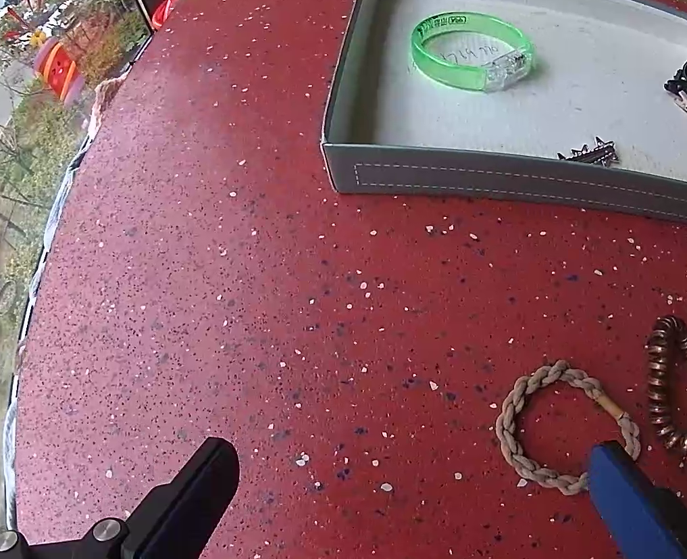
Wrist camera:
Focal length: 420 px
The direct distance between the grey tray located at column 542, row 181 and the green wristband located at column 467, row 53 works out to 12.2 centimetres.
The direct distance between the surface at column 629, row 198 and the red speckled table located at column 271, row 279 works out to 17.0 centimetres.
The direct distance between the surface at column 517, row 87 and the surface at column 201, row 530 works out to 25.5 centimetres.
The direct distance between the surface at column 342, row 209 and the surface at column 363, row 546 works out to 14.6 centimetres.
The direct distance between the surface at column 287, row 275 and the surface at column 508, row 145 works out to 12.8 centimetres.
